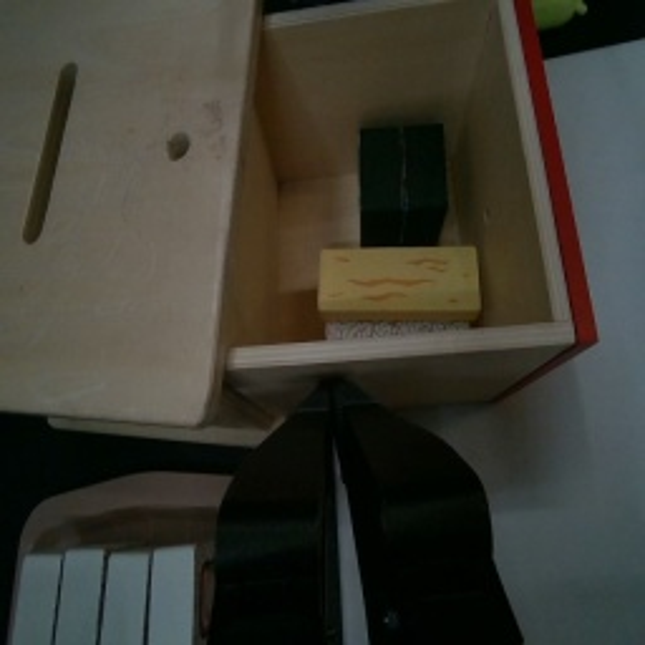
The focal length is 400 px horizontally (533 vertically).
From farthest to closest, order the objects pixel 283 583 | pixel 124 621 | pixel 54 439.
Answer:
1. pixel 54 439
2. pixel 124 621
3. pixel 283 583

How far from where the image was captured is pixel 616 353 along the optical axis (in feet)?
0.682

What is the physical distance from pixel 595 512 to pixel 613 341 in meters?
0.068

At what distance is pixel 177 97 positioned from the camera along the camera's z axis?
153 millimetres

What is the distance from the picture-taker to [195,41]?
6.18 inches

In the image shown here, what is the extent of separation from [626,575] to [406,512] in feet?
0.598

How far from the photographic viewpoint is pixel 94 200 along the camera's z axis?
0.149 metres

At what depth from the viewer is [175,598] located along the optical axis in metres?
0.180

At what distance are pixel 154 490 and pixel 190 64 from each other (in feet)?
0.563

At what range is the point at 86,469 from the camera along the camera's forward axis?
0.793ft

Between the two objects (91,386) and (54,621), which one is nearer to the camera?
(91,386)

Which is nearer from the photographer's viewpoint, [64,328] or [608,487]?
[64,328]

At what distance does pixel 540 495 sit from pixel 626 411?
2.18 inches

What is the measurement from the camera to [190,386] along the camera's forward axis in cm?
12.8

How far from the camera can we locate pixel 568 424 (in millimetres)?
203

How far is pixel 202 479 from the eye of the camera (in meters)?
0.225

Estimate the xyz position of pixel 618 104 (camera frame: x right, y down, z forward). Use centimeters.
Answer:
(18.0, -10.1, 23.8)

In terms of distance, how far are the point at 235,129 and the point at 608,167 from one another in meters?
0.218

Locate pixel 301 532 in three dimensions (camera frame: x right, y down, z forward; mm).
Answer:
(-4, 28, 70)

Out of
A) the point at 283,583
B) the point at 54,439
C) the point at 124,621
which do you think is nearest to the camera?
the point at 283,583

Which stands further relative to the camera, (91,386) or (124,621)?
(124,621)

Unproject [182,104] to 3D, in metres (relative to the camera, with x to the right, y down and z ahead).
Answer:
(-0.055, -0.064, 0.152)
